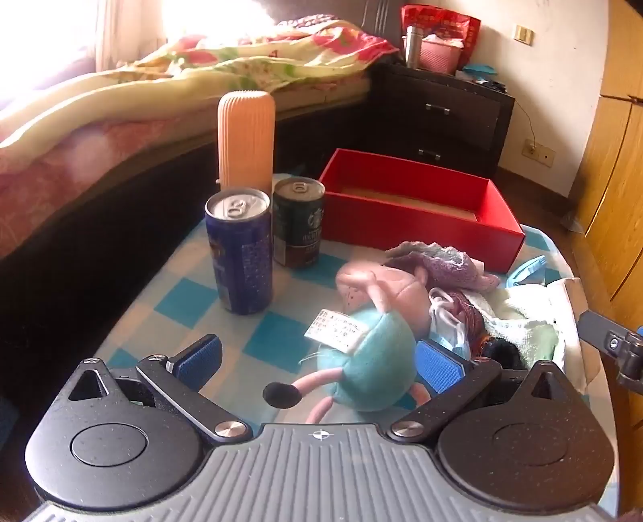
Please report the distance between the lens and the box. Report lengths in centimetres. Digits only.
35.1

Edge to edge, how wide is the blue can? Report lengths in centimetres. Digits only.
4.9

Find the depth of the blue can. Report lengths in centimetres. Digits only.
22.0

